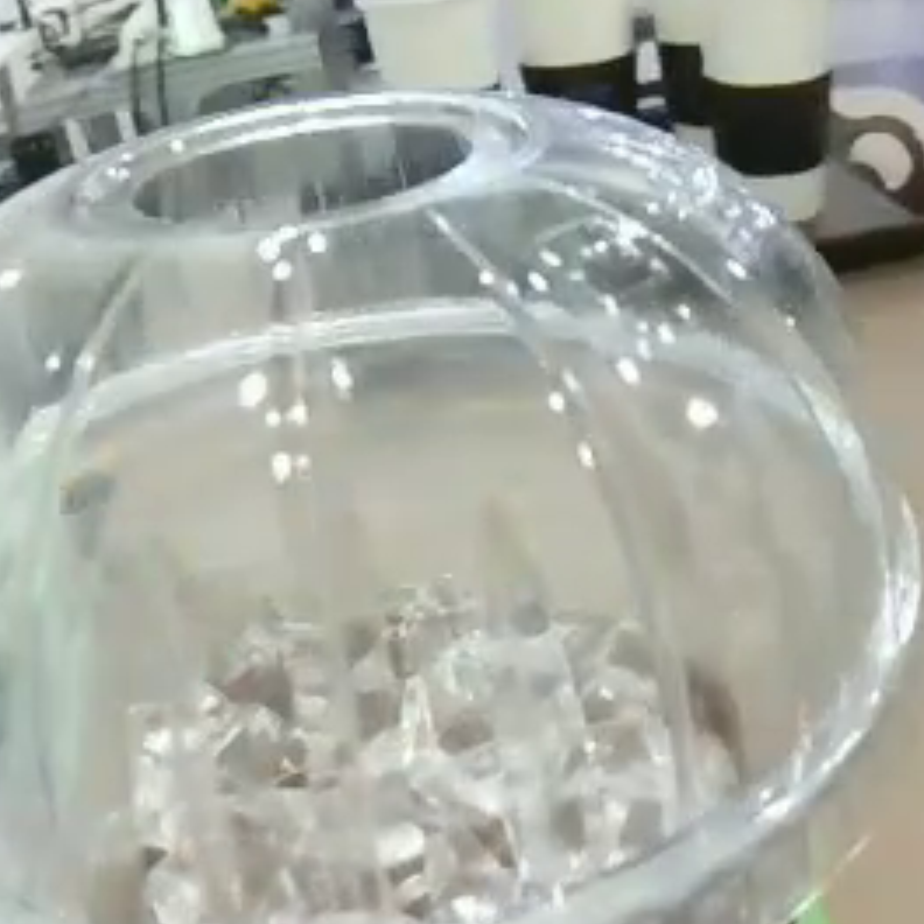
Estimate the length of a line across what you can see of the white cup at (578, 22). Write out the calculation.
Actual size ≈ 7.6 cm
Edge pixels: (511, 25), (630, 20)
Size in the image = √((630 − 511)² + (25 − 20)²) = 119 px
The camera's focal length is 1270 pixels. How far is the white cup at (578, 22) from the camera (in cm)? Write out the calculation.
Distance = focal length × actual size / size in the image = 1270 × 7.6 / 119 = 81.1 cm
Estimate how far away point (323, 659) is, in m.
0.09
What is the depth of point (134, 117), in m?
2.22
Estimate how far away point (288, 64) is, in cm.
219.3
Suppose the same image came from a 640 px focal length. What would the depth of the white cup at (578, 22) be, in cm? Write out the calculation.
Distance = focal length × actual size / size in the image = 640 × 7.6 / 119 = 40.9 cm
